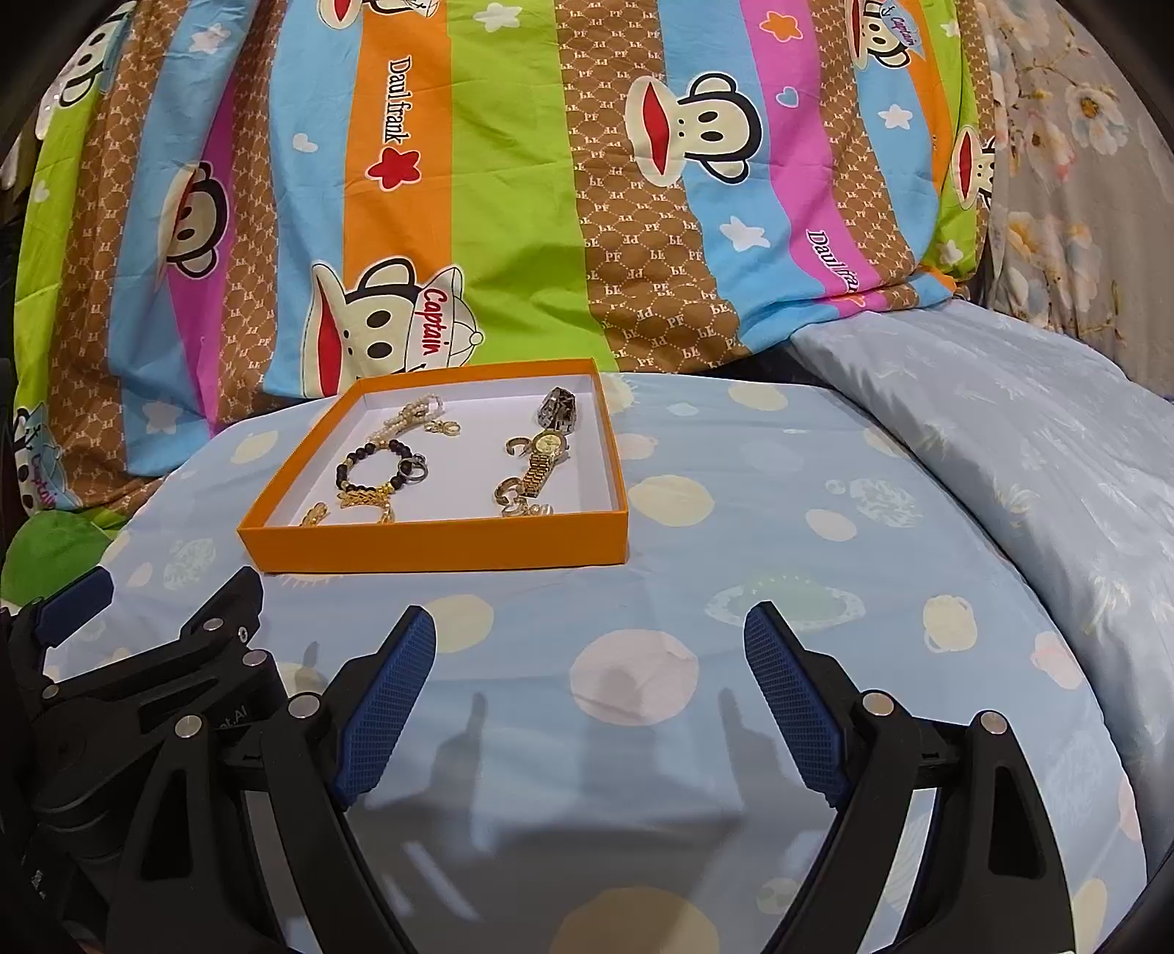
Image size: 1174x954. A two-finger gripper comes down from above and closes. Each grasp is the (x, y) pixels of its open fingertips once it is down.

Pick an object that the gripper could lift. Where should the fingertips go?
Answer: [[520, 449], [575, 461]]

